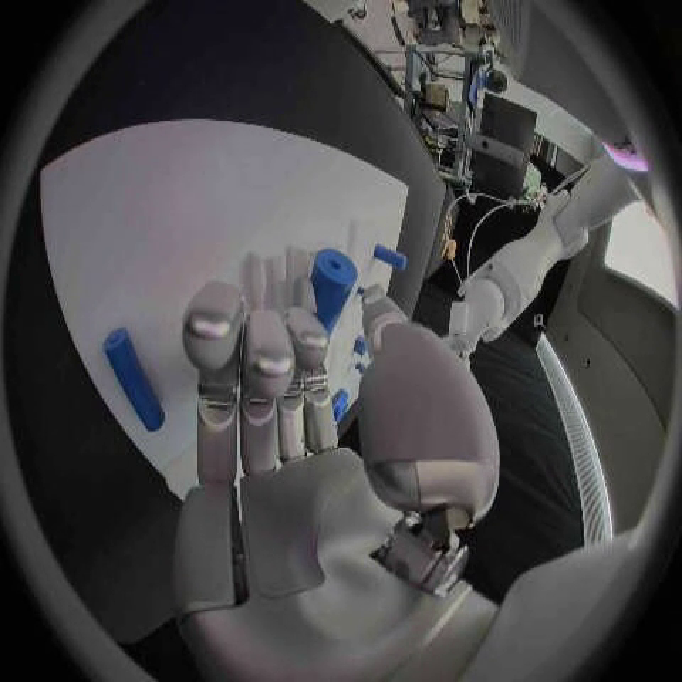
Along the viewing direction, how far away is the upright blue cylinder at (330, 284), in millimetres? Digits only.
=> 133
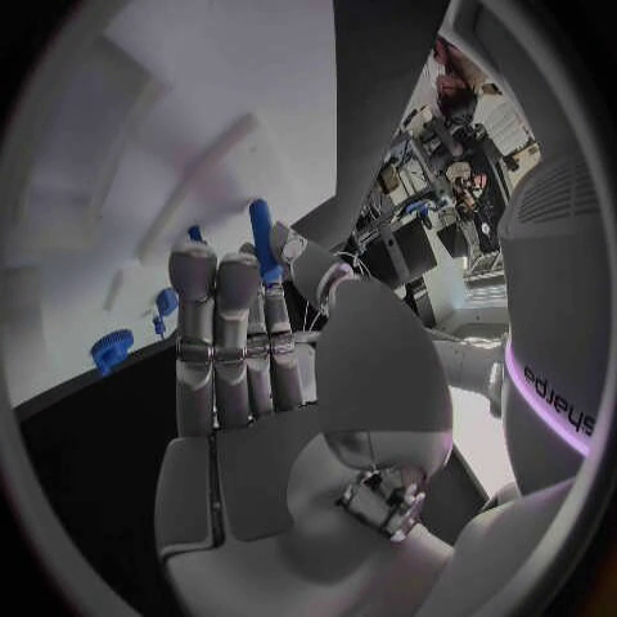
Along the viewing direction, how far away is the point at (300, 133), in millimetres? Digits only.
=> 93
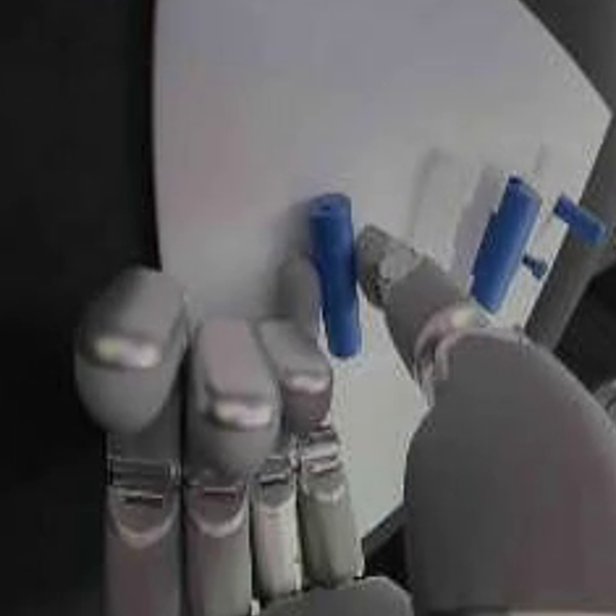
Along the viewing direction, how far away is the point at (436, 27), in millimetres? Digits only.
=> 113
